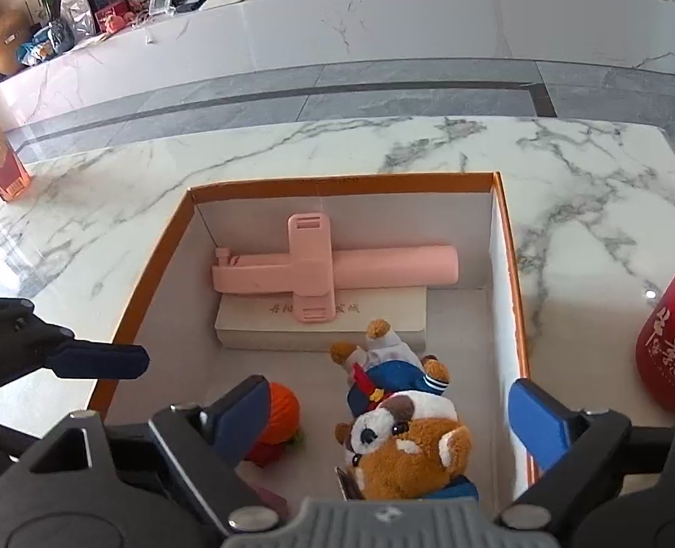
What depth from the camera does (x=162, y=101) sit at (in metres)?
1.763

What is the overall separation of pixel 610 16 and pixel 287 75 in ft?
4.043

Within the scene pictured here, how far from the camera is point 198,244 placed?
33.1 centimetres

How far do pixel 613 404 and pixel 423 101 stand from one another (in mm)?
1265

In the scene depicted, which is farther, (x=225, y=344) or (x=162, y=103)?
(x=162, y=103)

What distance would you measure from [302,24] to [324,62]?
0.583 ft

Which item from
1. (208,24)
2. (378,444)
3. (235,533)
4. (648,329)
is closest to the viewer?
(235,533)

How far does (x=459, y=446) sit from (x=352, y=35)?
165.9 cm

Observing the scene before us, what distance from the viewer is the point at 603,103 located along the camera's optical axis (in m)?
1.238

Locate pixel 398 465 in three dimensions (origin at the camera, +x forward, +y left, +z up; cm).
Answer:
(20.5, -2.7, -9.1)

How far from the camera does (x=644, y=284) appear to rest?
1.073ft

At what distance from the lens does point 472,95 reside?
135.4cm

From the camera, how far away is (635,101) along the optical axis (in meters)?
1.230

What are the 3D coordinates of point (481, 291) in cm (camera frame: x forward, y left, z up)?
(35.0, -11.2, -1.4)

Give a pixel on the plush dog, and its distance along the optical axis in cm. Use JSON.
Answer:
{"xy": [409, 443], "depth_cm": 20.9}

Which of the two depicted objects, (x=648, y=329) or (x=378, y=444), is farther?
(x=648, y=329)

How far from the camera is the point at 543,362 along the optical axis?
1.000 ft

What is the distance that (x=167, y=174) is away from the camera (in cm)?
56.3
